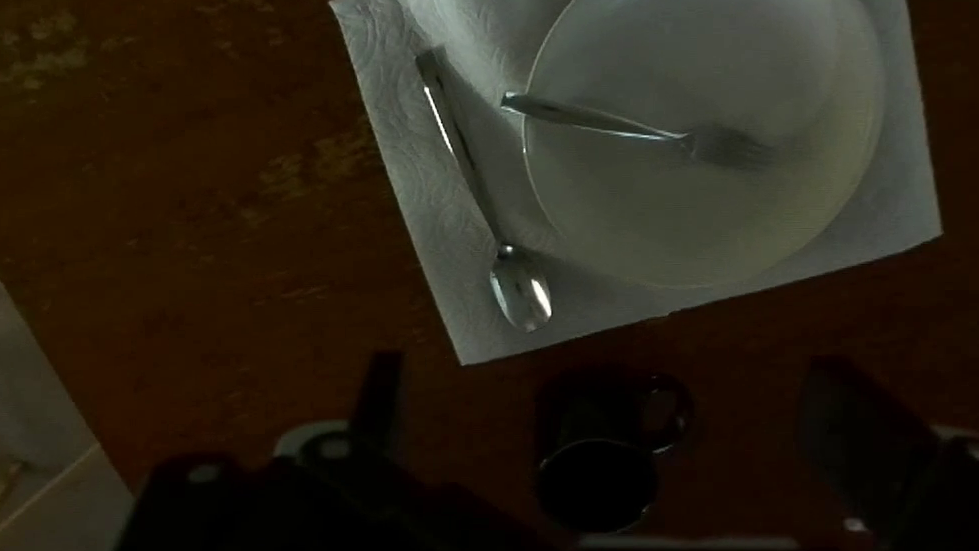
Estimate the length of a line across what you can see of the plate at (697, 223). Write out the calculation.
Real size ≈ 21.9 cm
Opposite edges: (528, 175), (877, 45)
Size in pixels = sqrt((877 - 528)^2 + (175 - 45)^2) = 372 px
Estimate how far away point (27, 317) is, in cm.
59.4
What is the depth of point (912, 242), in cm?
49.7
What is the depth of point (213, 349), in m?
0.589
